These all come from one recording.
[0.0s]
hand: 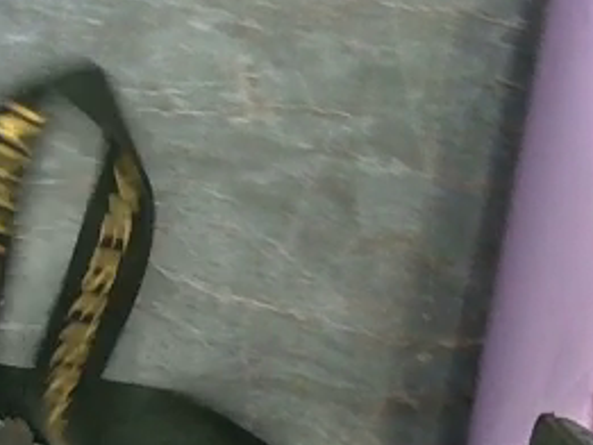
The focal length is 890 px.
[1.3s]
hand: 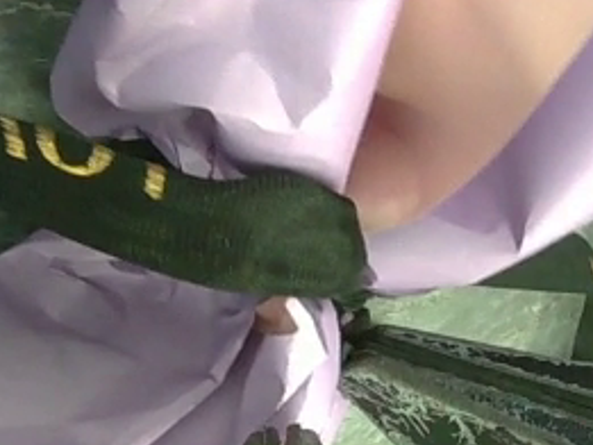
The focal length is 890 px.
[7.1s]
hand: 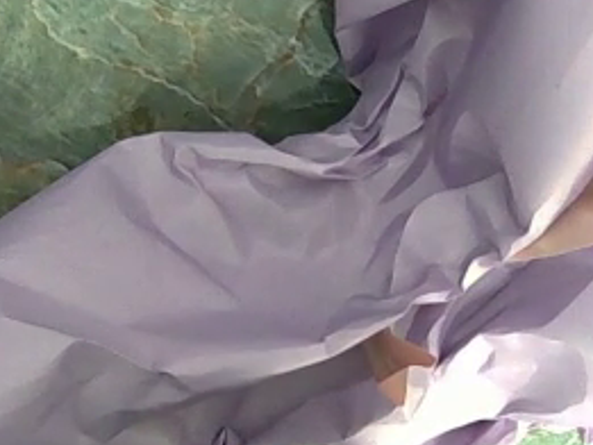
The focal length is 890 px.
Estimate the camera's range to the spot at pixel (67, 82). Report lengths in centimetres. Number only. 11.9
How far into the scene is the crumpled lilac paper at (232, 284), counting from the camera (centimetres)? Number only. 12.8
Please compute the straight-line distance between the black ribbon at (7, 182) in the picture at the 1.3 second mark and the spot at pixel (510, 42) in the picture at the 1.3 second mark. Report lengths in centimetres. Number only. 6.7
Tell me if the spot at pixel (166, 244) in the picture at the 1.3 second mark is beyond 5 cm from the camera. Yes
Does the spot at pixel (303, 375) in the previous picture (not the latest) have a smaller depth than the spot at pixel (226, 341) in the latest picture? No
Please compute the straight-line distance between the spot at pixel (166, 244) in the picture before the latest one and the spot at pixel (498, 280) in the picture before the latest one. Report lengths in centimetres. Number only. 20.0
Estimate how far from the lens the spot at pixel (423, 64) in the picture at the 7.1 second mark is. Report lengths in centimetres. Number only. 12.6
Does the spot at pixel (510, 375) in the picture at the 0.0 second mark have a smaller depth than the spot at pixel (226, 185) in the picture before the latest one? No
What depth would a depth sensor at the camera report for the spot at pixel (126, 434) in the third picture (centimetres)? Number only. 12.9
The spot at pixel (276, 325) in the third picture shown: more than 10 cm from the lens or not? Yes
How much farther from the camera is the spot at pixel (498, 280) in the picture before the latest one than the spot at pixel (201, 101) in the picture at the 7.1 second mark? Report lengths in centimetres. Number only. 16.4
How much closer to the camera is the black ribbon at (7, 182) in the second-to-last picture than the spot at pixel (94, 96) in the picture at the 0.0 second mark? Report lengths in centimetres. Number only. 18.4
